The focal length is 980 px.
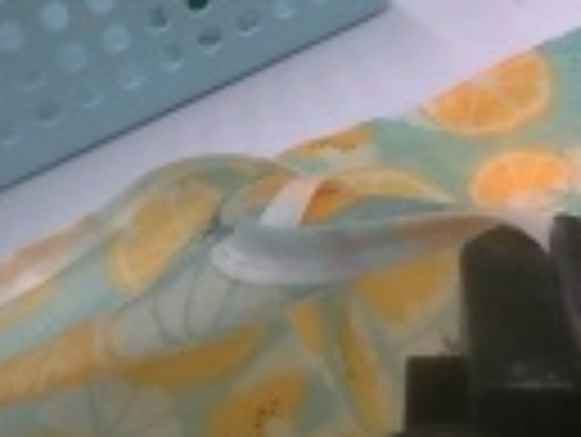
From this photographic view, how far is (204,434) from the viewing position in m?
0.26

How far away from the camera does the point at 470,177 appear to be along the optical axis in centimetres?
29.9

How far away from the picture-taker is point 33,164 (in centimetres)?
34.6

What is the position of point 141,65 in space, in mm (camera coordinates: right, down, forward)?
(-48, -51, 342)

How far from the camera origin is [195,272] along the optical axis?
0.28 meters

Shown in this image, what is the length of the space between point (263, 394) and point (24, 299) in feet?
0.28

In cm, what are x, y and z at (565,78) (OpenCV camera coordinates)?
(9.2, -4.7, 31.7)

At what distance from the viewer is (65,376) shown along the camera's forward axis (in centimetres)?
28.0

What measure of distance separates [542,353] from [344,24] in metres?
0.30

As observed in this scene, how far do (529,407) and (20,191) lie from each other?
0.29 m

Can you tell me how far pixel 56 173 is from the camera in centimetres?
35.0

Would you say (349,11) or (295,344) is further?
(349,11)

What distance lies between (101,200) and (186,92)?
0.05 meters

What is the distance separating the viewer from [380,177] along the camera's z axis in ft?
0.99

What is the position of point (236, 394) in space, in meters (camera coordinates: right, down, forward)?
(-0.013, 0.046, 0.260)

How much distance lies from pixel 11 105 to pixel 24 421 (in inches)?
4.15

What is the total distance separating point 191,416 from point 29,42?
131mm

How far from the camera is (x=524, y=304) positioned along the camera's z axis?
9.4cm

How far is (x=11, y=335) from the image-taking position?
0.29m
